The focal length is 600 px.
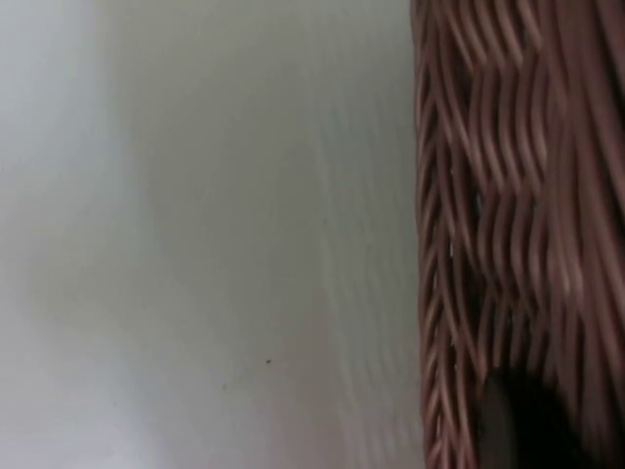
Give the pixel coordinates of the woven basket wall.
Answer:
(498, 234)

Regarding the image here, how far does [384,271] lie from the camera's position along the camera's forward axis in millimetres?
164

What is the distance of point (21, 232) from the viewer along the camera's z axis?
0.13 m

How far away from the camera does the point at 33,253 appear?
132mm

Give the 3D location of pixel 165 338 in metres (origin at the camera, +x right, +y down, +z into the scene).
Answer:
(-0.037, 0.023, 0.148)

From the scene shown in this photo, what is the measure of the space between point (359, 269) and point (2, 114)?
9.3cm

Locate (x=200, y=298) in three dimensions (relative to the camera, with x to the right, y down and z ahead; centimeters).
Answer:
(-3.0, 1.4, 15.3)

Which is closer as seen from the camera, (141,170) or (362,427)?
(141,170)

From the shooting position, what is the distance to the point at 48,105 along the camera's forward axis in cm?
13.4

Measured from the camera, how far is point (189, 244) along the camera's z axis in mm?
151

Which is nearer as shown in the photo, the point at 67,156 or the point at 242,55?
the point at 67,156

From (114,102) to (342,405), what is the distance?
10.0cm

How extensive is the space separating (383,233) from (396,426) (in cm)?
5.5

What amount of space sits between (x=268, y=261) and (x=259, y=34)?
60 mm

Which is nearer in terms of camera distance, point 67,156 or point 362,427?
point 67,156

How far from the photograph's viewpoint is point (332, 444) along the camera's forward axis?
17.1cm

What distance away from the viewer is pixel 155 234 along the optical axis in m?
0.15

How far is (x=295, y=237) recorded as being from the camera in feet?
0.54
